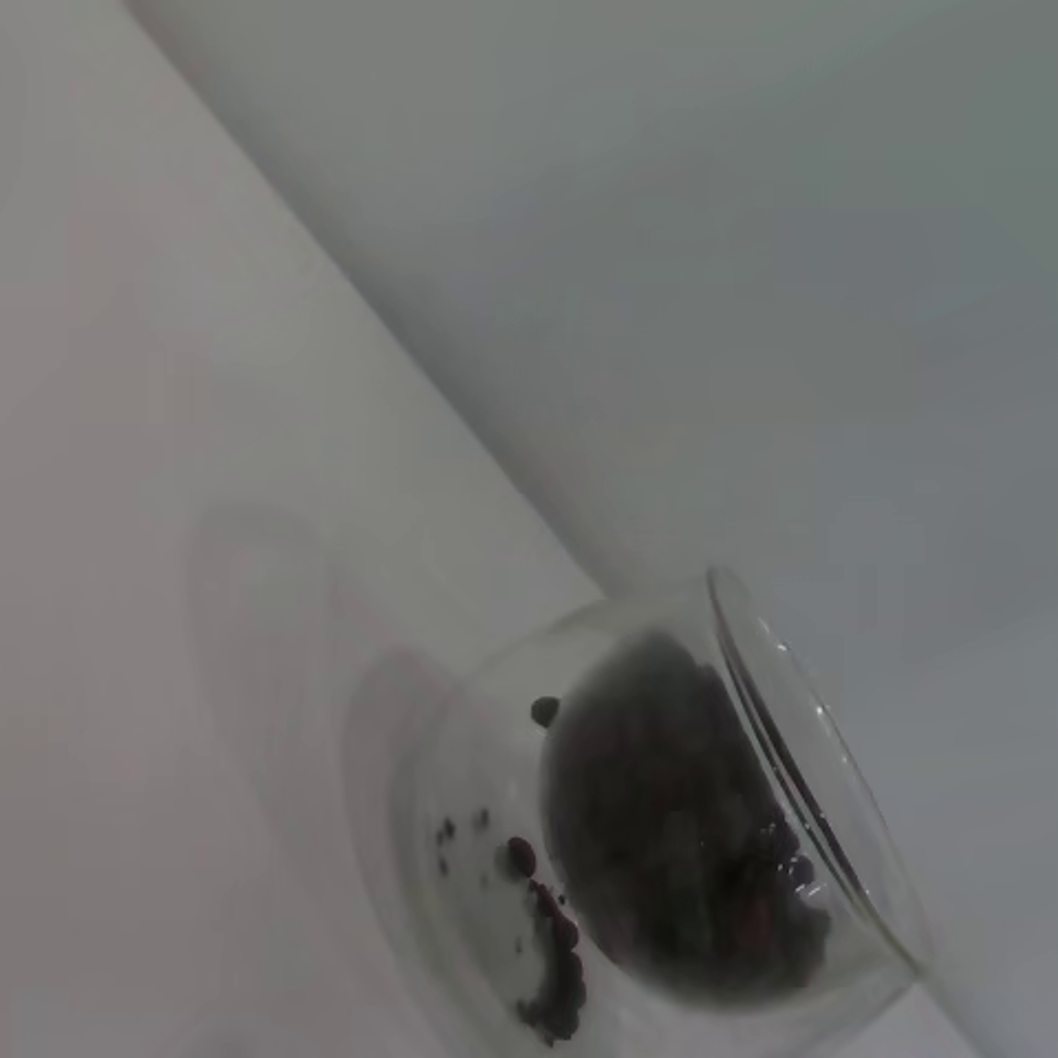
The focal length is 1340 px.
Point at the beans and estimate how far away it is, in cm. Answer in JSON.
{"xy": [666, 838], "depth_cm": 22.5}
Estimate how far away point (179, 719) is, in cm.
22.0
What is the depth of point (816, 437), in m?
0.507
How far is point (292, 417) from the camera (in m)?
0.327
